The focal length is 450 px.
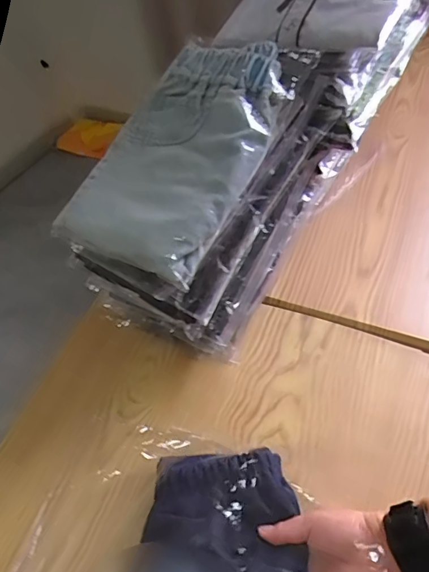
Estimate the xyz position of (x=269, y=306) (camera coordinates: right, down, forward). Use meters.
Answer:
(0.078, 0.029, 0.642)

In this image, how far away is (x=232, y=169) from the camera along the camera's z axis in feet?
1.438

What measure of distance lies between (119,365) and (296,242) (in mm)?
323

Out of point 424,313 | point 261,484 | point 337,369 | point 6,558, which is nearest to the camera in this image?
point 261,484

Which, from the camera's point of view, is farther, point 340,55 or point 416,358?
point 416,358

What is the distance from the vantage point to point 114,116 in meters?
2.352

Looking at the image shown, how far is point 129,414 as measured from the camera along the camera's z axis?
553 millimetres

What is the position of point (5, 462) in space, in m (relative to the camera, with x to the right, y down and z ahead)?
(-0.258, 0.218, 0.553)

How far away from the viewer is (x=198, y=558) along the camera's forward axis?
40.8 cm

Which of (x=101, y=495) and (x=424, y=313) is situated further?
(x=424, y=313)

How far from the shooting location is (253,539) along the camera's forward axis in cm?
41.2

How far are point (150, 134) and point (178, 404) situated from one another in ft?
1.065

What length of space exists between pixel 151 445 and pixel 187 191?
29.4 cm

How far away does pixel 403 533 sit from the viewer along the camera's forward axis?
349 mm

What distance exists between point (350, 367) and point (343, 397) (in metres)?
0.046

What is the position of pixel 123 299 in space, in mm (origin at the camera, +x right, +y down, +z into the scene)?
(-112, 16, 554)

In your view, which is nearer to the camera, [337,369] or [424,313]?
[337,369]

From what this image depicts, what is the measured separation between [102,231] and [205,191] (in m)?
0.115

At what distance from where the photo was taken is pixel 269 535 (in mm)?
411

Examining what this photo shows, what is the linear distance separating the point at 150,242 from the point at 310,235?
357 mm

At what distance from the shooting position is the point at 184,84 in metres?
0.496

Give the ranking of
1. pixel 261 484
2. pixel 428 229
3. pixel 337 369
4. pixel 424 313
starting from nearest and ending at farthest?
pixel 261 484, pixel 337 369, pixel 424 313, pixel 428 229

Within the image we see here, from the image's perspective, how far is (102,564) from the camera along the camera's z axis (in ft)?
1.492
